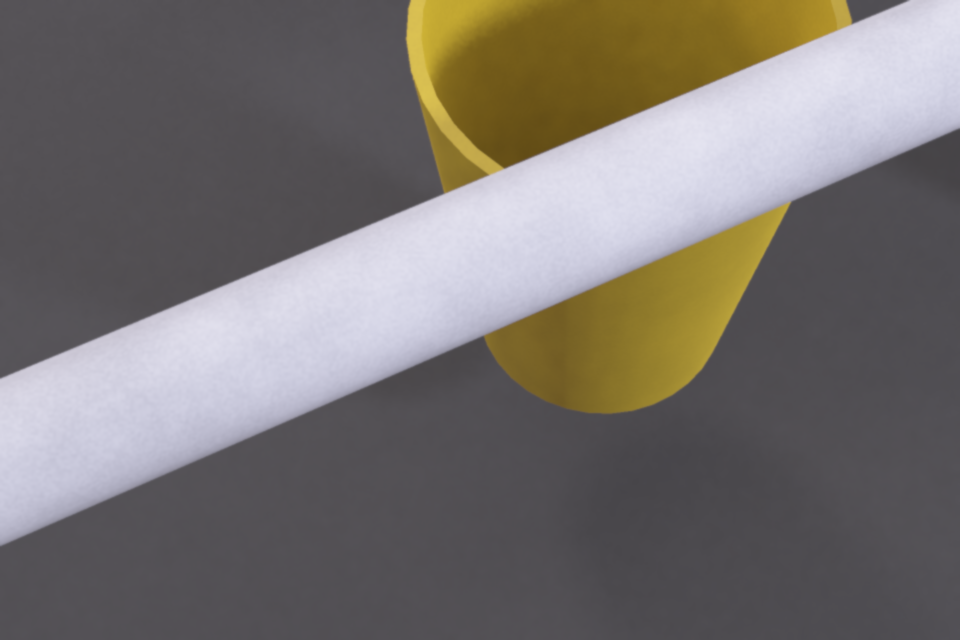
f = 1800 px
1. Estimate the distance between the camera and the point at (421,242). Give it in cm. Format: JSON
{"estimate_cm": 30.6}
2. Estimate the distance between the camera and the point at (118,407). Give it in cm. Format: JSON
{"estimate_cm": 29.3}
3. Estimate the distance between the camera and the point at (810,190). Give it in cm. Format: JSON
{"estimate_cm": 33.0}
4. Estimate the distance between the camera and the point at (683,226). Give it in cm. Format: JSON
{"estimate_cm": 31.8}
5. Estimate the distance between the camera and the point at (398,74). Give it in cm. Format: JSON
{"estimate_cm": 55.5}
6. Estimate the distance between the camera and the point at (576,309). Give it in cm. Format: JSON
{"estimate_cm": 39.0}
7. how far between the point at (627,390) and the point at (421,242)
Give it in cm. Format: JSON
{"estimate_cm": 14.1}
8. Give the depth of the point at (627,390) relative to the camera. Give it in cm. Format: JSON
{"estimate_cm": 43.6}
